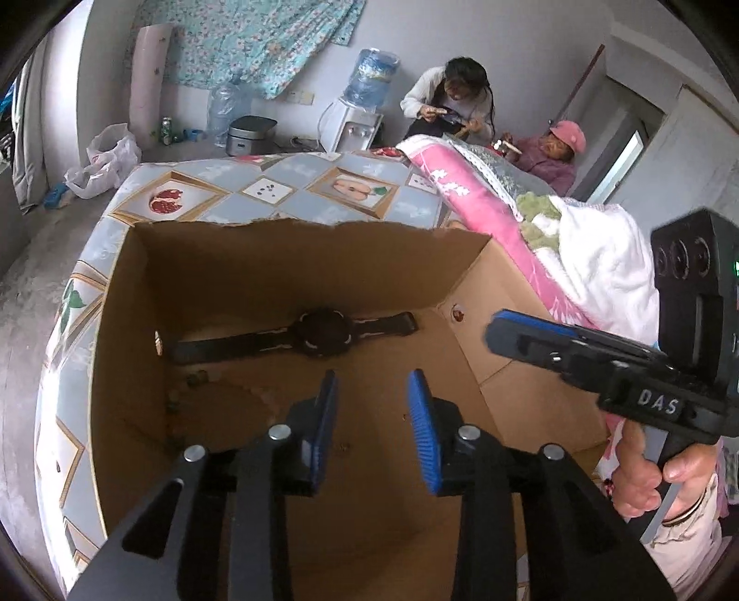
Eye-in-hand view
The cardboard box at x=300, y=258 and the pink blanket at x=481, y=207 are 45.5 centimeters apart.
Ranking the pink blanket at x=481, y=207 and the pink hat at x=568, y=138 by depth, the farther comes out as the pink hat.
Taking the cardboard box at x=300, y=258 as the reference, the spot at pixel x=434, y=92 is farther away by 94.6 centimeters.
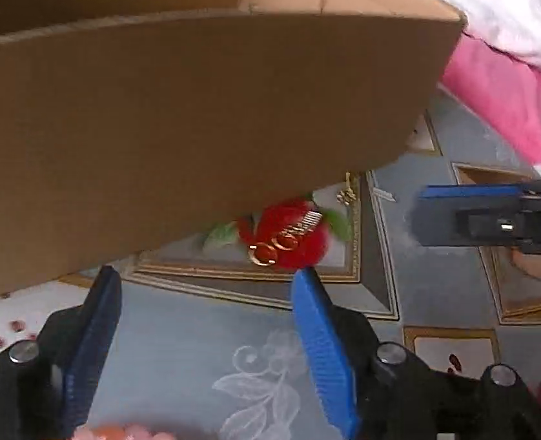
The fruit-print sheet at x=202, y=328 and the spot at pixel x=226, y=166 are 6.7 centimeters apart.
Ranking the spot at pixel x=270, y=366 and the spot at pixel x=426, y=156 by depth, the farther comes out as the spot at pixel x=426, y=156.
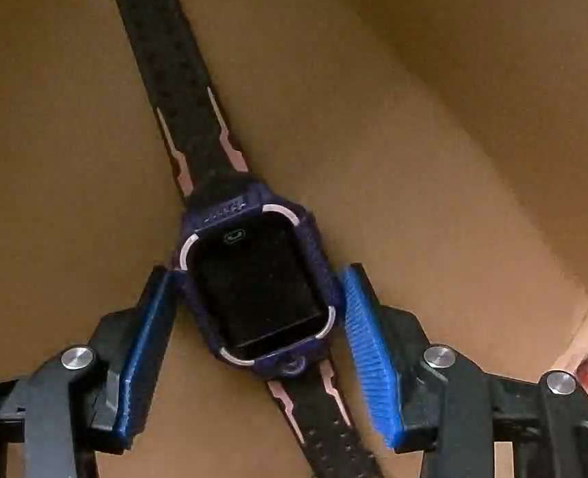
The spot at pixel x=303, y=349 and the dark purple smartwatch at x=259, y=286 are 2.1 centimeters apart.
